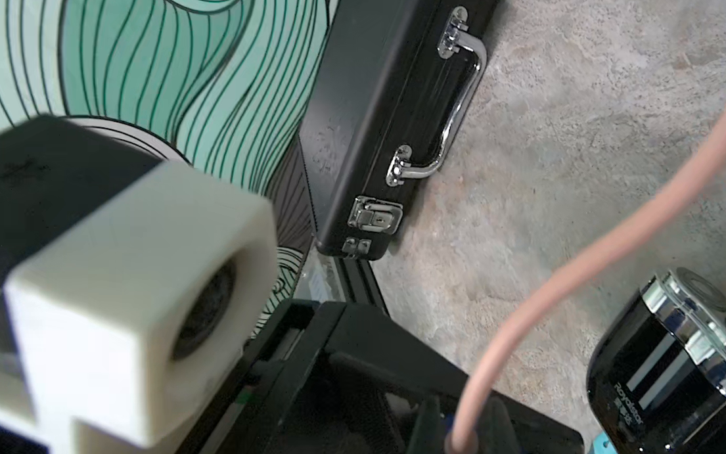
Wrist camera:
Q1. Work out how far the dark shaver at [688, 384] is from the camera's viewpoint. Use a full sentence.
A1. Relative to the camera, the dark shaver at [688, 384] sits at a depth of 13.8 cm.

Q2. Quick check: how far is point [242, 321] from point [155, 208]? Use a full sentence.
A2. Going straight from point [242, 321] to point [155, 208] covers 2.7 cm.

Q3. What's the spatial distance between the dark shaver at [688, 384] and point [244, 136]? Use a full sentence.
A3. The distance of the dark shaver at [688, 384] from point [244, 136] is about 48.1 cm.

